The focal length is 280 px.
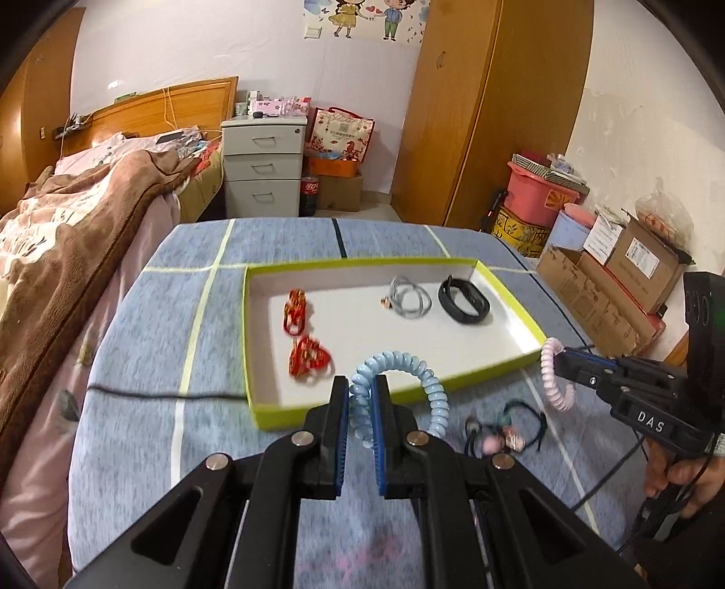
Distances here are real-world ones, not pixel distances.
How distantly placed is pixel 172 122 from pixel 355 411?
185.9cm

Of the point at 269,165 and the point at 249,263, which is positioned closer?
the point at 249,263

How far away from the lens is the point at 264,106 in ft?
3.751

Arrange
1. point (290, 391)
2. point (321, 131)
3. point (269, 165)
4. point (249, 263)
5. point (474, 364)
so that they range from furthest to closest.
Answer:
point (321, 131) → point (269, 165) → point (249, 263) → point (474, 364) → point (290, 391)

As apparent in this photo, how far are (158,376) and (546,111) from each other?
144.8cm

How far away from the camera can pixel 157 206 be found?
0.560 metres

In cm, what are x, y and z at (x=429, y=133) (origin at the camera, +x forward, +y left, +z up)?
(115.1, -35.5, 88.7)

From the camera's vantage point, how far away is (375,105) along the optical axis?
4.472ft

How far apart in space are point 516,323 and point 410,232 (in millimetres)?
219

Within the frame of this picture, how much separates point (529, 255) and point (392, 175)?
109.2 centimetres

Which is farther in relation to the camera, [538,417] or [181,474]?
[538,417]

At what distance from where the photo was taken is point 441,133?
1.041m

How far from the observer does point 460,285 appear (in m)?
0.317

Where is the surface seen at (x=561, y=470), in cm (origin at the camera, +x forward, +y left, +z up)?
(16.7, -18.0, -14.0)

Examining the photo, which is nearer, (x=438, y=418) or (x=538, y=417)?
(x=438, y=418)

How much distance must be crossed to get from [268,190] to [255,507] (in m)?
1.406

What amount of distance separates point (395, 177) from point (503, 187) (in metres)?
0.853

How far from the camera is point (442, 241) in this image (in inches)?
16.37

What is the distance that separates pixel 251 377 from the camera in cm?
17.8

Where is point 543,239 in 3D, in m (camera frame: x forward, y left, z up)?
(0.987, -0.803, 0.313)

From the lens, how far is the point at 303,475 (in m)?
0.067

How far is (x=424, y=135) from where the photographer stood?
120.0 cm

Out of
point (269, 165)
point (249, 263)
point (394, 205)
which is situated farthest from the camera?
point (394, 205)
